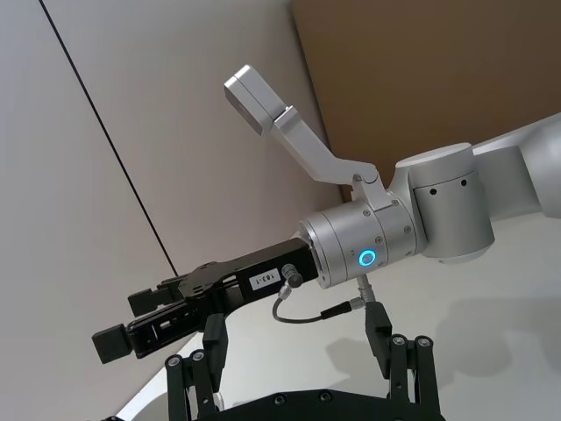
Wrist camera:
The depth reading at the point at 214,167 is twenty-six inches.
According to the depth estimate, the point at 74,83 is eighteen inches from the camera.
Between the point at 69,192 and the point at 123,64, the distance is eight inches.
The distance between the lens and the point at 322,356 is seventeen inches.
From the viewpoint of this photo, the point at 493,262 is nineteen inches away.
